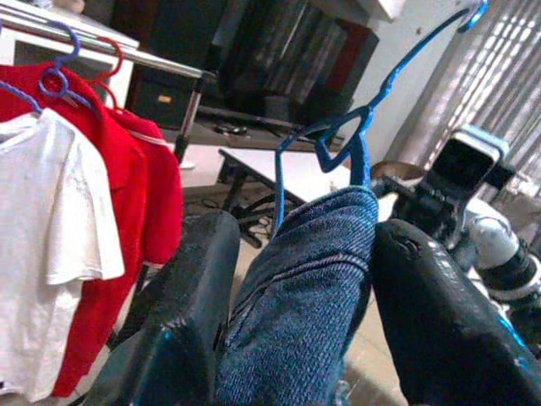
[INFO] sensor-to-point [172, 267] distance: 73 millimetres.
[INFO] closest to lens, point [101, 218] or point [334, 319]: Point [334, 319].
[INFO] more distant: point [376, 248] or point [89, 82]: Point [89, 82].
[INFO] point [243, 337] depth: 83 millimetres.
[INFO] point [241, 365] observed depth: 76 millimetres.
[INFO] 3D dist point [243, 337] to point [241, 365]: 8 millimetres.
